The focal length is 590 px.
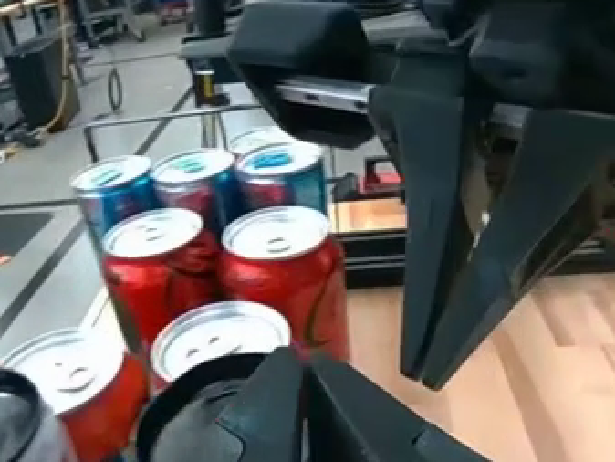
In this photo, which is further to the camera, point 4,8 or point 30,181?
point 4,8

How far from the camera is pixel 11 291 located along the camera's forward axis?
2.280 metres

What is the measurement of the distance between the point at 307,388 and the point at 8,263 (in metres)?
2.739

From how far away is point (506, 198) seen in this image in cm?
16.0

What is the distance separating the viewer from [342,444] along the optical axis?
77mm

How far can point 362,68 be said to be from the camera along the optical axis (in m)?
0.204

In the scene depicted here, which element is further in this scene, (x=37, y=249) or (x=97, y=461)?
(x=37, y=249)

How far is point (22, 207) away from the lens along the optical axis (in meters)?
2.995

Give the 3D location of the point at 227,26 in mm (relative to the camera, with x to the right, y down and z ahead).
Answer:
(-134, -334, 984)

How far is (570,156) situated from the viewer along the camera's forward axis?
0.151m

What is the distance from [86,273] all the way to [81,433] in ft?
7.543

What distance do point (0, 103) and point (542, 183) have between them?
4.928m

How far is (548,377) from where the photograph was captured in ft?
1.402

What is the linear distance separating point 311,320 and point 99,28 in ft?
20.268

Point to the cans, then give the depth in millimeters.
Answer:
(207, 256), 310 millimeters

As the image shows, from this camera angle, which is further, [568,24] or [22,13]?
[22,13]

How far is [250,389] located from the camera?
8.4 centimetres

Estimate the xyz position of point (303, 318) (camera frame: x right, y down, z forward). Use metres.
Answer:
(-0.002, 0.043, 0.289)
